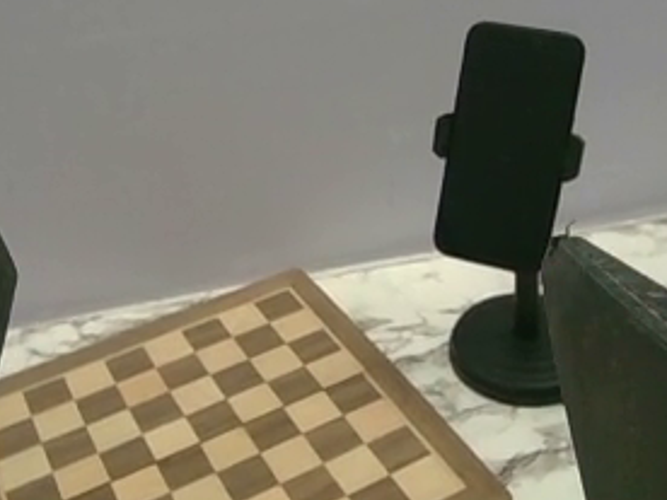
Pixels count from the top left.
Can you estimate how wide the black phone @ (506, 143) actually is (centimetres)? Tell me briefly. In reality, the black phone @ (506, 143) is 8.1 cm wide.
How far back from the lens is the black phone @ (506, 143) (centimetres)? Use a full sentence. The range from the camera to the black phone @ (506, 143) is 56.1 cm.
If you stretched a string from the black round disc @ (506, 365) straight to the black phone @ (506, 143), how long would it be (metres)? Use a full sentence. The segment joining the black round disc @ (506, 365) and the black phone @ (506, 143) has a length of 0.192 m.
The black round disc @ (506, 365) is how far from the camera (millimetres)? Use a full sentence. Looking through the camera, the black round disc @ (506, 365) is about 669 mm away.
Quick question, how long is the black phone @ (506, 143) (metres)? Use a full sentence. The estimate for the length of the black phone @ (506, 143) is 0.144 m.
